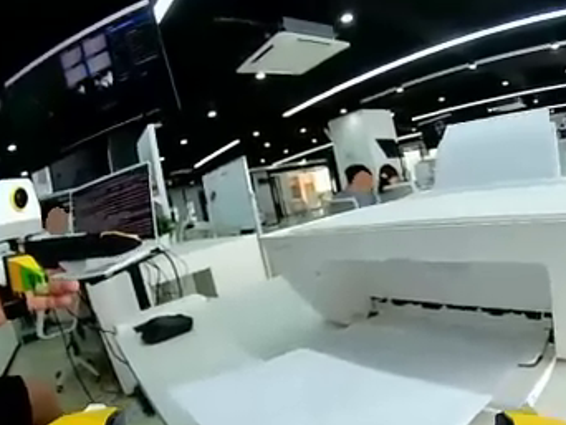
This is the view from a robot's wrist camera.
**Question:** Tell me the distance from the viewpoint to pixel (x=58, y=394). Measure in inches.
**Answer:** 75.7 in.

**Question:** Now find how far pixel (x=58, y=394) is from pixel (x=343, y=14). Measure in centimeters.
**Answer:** 437.8 cm.

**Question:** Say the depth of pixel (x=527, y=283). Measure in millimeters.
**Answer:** 259 mm.

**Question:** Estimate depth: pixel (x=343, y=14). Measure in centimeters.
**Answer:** 333.0 cm.

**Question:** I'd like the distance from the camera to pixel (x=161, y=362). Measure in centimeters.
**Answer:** 45.3 cm.

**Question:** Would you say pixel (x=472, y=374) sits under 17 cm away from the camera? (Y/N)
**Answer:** N.

